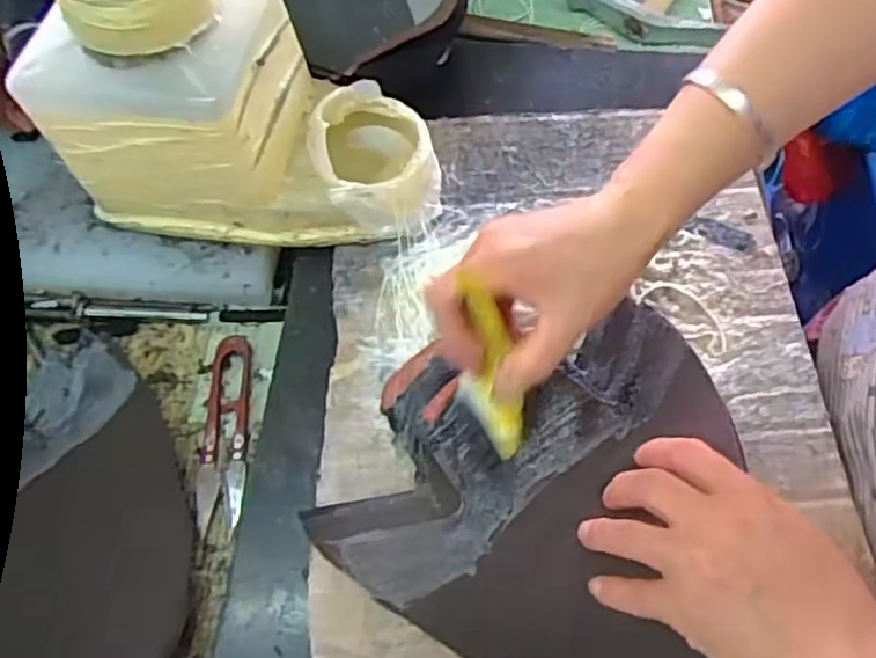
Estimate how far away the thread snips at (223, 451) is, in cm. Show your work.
Edges: (228, 335), (205, 543)
True span ≈ 12.1 cm
Span in the image = √((228 − 205)² + (543 − 335)²) = 209 px
Focal length ≈ 740 px
Distance from the camera = focal length × true span ÷ span in the image = 740 × 12.1 ÷ 209 = 42.8 cm
